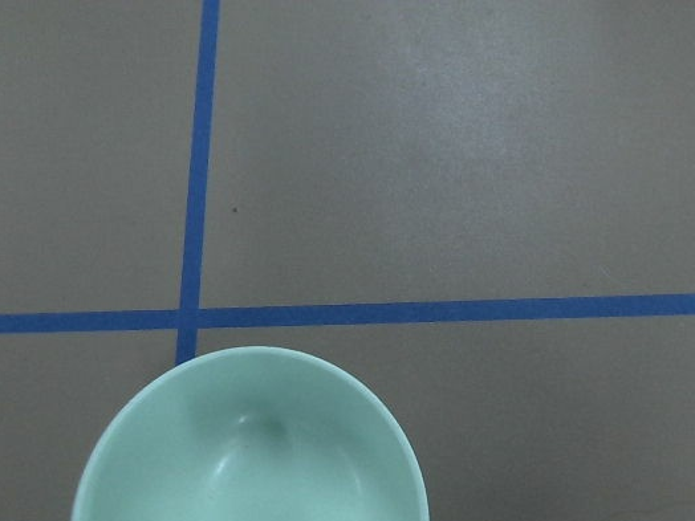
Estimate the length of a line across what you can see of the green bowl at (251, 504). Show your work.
True span ≈ 13.4 cm
Edge pixels: (78, 491), (423, 491)
Span in pixels = 423 - 78 = 345 px
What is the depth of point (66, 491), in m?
0.29
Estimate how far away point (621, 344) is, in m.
0.28
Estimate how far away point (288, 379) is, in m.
0.25
